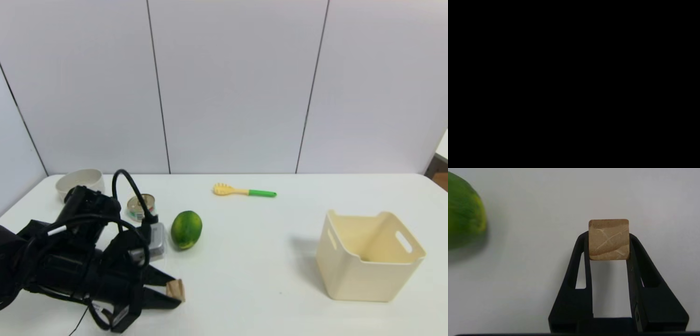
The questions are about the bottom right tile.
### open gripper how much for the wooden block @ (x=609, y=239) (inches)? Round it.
1

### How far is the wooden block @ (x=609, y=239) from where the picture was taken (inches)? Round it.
4

